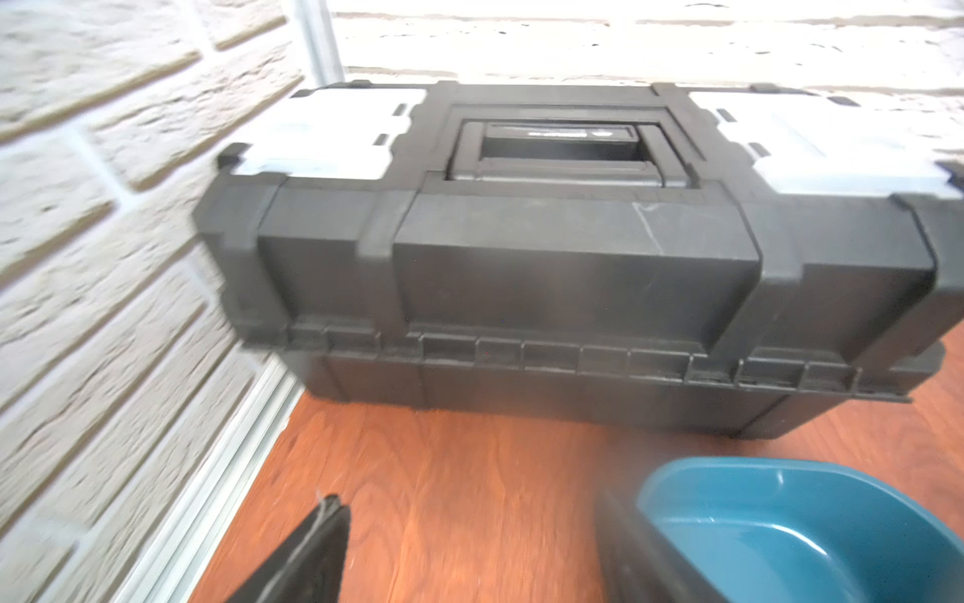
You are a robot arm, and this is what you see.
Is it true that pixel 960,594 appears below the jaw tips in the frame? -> yes
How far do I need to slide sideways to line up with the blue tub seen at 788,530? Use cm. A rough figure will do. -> right: 20
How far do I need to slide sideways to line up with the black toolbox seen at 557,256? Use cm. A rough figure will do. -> right: 4
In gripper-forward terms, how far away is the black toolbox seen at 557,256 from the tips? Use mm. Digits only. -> 82
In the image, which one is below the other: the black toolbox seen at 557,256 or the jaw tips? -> the jaw tips
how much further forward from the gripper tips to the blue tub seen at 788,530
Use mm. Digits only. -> 71
